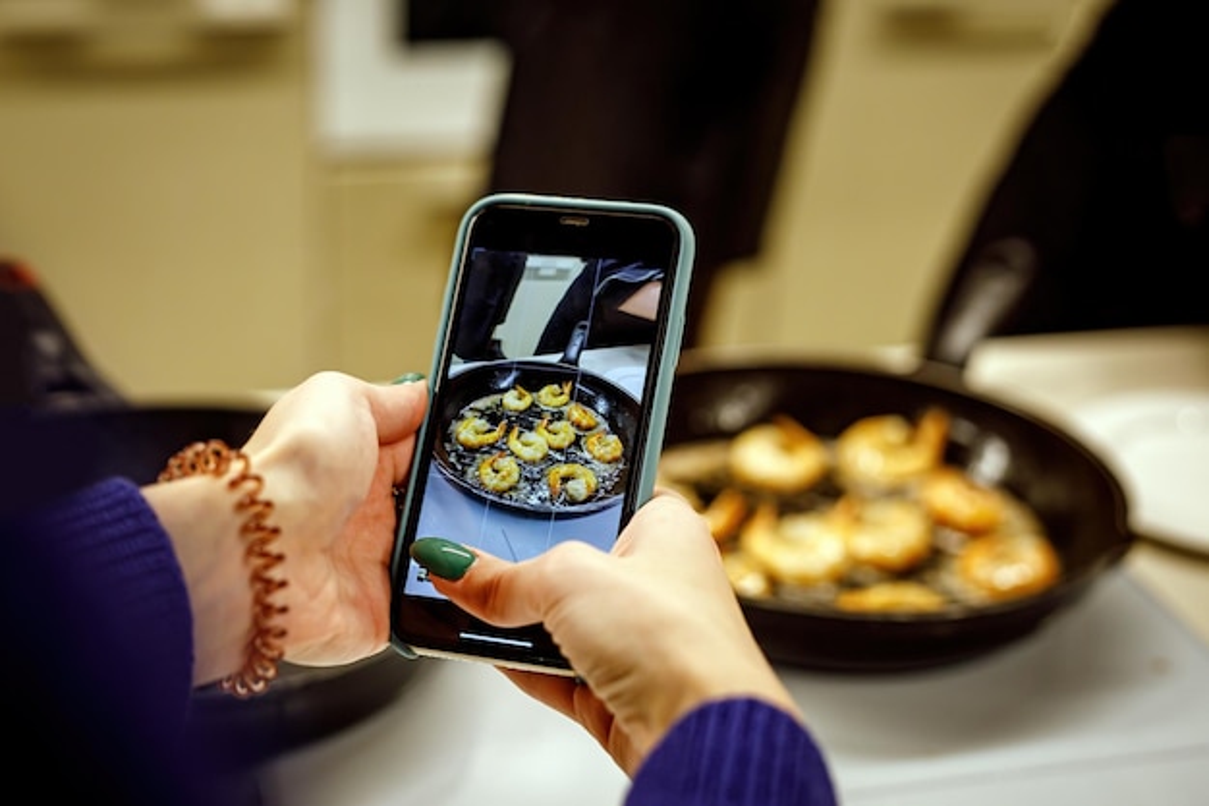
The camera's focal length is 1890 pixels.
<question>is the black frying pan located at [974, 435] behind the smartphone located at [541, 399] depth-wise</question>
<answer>Yes.</answer>
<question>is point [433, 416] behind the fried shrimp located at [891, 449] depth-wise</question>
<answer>No.</answer>
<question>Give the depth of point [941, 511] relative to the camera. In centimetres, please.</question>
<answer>96.6 cm.</answer>
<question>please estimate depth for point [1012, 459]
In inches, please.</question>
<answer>39.6 in.</answer>
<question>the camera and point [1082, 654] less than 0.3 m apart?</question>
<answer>No.</answer>
